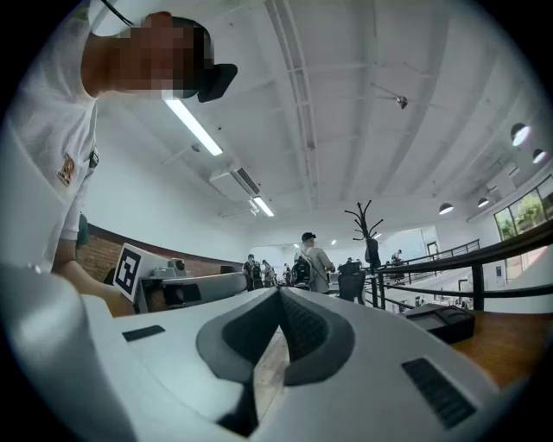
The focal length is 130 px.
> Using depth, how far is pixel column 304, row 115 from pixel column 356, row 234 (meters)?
Roughly 4.995 meters
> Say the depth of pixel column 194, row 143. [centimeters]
Roughly 206.0 centimeters
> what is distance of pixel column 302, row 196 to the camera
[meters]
Roughly 4.967 meters
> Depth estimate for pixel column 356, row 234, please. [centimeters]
Roughly 520.6 centimeters
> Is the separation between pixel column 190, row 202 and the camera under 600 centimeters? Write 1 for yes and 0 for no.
1
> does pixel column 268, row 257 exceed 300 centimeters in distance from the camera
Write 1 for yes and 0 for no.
1
